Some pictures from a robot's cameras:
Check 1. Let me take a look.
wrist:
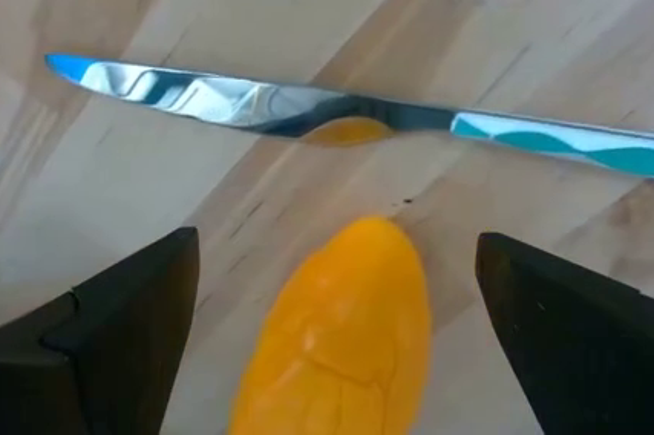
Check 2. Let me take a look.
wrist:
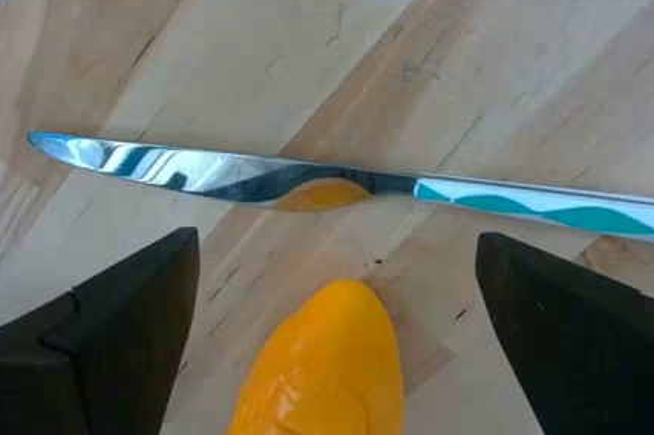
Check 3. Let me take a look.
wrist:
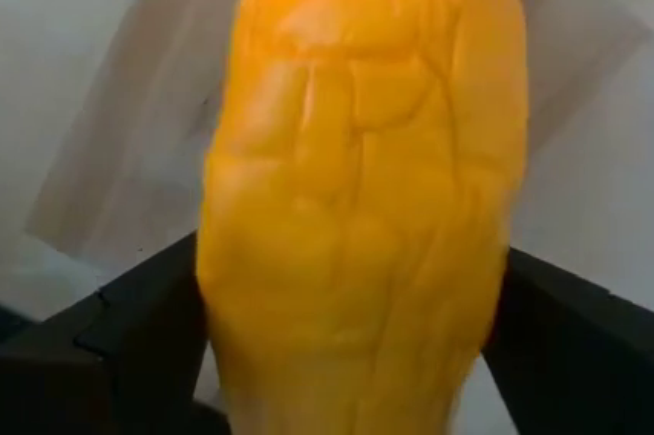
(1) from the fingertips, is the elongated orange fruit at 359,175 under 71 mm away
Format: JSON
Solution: {"estimate": true}
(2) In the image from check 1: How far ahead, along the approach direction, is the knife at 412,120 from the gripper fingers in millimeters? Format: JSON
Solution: {"estimate_mm": 38}
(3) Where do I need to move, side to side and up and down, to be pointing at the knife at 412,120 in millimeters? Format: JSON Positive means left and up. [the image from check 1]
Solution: {"left_mm": -23, "up_mm": 19}
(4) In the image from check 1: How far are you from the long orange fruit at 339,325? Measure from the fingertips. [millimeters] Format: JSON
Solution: {"estimate_mm": 26}
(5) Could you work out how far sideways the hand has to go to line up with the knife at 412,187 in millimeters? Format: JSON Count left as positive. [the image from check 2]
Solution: {"left_mm": -24}
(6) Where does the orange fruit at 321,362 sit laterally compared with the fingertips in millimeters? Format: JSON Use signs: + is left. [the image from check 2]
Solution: {"left_mm": 3}
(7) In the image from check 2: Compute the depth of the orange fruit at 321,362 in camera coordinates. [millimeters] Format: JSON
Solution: {"estimate_mm": 125}
